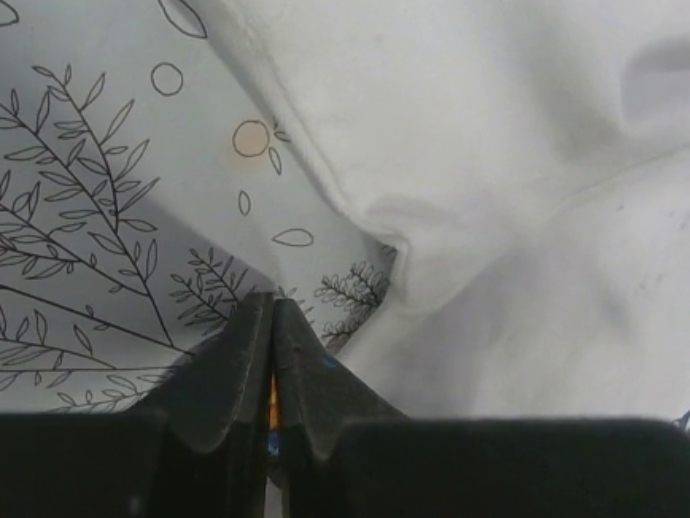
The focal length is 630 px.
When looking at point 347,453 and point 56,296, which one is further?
point 56,296

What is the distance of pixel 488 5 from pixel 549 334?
0.453 ft

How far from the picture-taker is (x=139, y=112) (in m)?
0.108

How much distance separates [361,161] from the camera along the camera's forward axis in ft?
0.454

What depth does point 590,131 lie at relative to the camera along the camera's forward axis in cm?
17.0

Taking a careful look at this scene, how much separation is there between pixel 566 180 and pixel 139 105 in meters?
0.129

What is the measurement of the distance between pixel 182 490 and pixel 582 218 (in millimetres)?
192

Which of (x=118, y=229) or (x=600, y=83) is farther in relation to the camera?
(x=600, y=83)

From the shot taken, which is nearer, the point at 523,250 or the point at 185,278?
the point at 185,278

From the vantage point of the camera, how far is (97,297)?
0.123 metres

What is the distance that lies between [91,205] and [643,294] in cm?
22.7

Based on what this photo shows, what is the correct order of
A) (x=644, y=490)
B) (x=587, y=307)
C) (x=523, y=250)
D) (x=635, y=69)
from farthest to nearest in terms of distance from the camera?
(x=587, y=307) → (x=523, y=250) → (x=635, y=69) → (x=644, y=490)

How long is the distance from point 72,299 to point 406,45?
86mm

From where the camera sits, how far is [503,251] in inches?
7.50

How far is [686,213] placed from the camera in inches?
9.79

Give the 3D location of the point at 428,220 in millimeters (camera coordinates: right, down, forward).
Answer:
(20, -10, 157)

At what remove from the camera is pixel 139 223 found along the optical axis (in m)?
0.119

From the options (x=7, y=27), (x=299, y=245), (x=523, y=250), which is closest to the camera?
(x=7, y=27)

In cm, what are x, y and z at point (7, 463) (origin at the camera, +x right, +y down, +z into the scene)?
(-1.8, 1.1, 3.1)

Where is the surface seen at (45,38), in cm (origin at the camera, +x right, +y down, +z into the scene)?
(-4.7, -3.5, 9.3)

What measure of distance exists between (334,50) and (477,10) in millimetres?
38

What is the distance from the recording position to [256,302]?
136 mm

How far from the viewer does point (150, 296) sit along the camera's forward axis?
13.0cm
